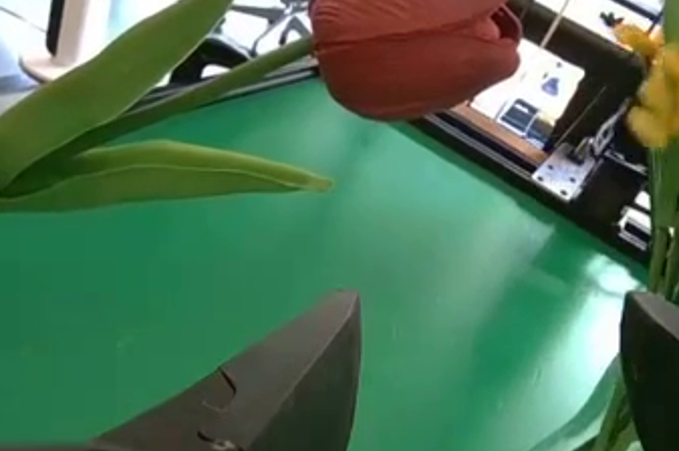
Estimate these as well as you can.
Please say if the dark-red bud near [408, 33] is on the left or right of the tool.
left

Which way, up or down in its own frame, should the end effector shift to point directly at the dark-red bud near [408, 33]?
up

